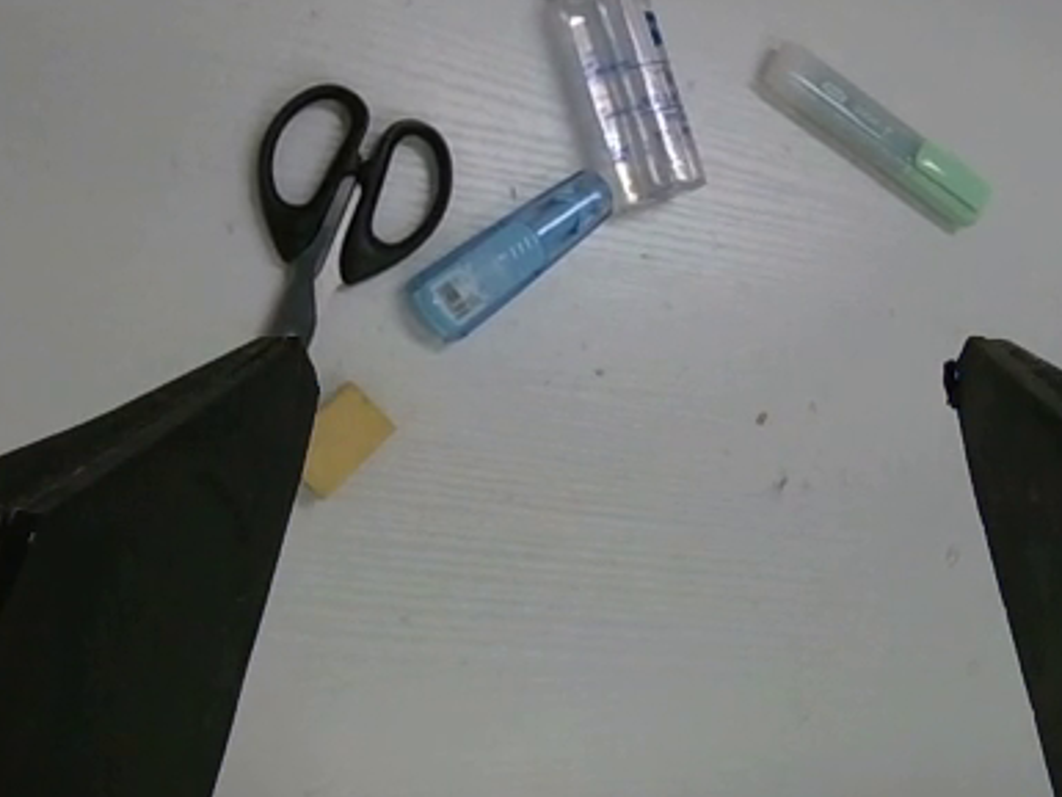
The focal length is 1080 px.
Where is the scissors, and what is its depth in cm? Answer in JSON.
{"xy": [302, 227], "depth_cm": 35.4}
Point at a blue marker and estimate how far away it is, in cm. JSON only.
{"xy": [456, 293], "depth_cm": 36.5}
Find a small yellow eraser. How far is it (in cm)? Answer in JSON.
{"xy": [351, 426], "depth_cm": 34.6}
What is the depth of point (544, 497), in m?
0.38
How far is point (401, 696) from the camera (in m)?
0.35
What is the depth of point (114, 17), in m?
0.34
